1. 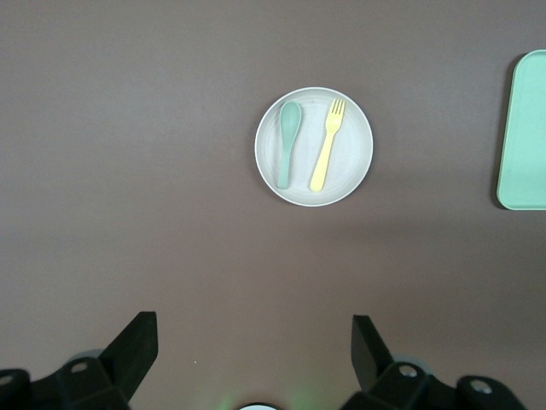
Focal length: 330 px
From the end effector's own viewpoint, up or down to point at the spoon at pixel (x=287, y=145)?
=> up
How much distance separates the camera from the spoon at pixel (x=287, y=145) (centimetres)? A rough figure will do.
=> 57
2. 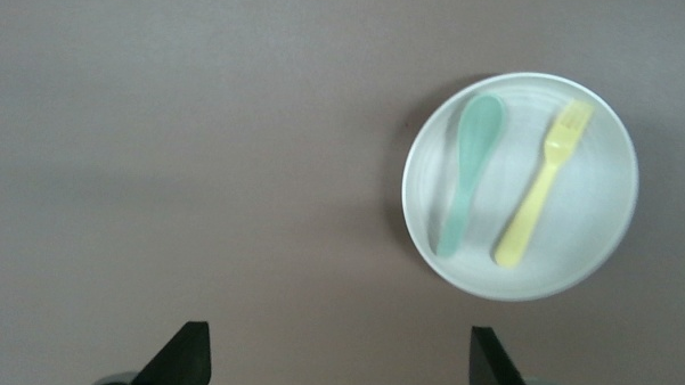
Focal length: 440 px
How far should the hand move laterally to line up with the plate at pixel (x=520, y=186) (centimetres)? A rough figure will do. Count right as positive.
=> 15
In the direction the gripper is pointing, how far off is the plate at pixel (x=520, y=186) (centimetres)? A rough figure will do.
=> 24
